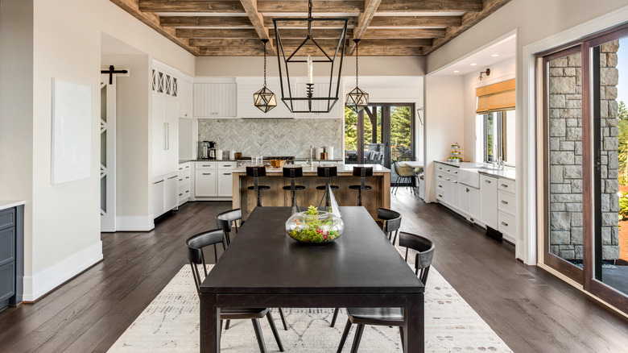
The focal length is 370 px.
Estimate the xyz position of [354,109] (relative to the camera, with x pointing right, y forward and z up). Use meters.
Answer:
(0.67, 6.05, 1.11)

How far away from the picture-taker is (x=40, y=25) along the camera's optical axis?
318cm

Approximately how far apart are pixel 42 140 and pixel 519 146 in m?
4.80

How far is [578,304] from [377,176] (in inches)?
136

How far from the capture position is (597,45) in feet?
10.0

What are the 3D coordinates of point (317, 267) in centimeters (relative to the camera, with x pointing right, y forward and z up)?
(2, 178, -44)

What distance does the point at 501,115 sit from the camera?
251 inches

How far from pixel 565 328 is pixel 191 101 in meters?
7.42

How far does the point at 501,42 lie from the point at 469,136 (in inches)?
116

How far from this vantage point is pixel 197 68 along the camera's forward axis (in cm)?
771

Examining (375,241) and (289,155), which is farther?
(289,155)

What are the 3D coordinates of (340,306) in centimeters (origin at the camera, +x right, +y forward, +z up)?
(11, 155, -55)

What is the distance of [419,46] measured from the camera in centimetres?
709

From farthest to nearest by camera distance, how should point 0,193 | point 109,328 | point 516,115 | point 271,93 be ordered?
point 271,93 > point 516,115 > point 0,193 > point 109,328

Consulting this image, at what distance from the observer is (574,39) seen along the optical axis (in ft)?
10.7

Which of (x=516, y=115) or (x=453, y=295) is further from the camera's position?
(x=516, y=115)

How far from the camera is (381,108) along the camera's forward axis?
1034 cm

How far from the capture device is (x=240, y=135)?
8477 millimetres

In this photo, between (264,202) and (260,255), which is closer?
(260,255)

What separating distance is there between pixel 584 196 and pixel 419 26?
3.55 metres

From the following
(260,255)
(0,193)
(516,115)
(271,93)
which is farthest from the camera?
(271,93)

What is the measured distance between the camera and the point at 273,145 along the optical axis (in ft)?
27.8

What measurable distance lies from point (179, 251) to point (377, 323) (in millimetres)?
3309
